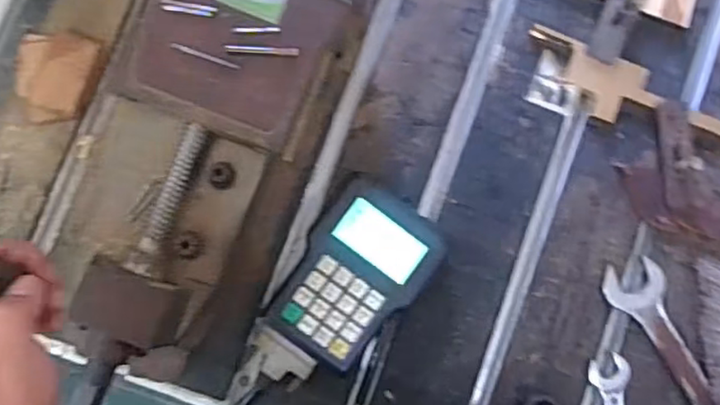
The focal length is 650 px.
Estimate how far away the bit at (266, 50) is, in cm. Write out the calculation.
Edges: (224, 49), (299, 52)
True span ≈ 5.4 cm
Span in pixels = √((299 − 224)² + (52 − 49)²) = 75 px
Distance = focal length × true span / span in pixels = 650 × 5.4 / 75 = 46.8 cm
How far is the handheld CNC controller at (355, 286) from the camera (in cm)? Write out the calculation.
Edges: (406, 203), (305, 351)
True span ≈ 15.2 cm
Span in pixels = √((406 − 305)² + (351 − 203)²) = 179 px
Distance = focal length × true span / span in pixels = 650 × 15.2 / 179 = 55.2 cm
